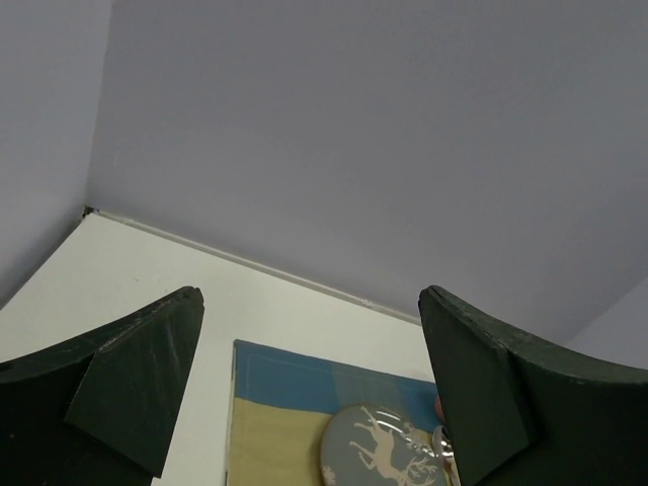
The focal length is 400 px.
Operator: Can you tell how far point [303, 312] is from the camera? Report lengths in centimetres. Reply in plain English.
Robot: About 78.6 cm.
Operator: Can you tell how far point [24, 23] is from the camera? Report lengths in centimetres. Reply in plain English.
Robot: About 41.1 cm.
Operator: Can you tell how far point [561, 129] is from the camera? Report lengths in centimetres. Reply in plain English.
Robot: About 70.8 cm.
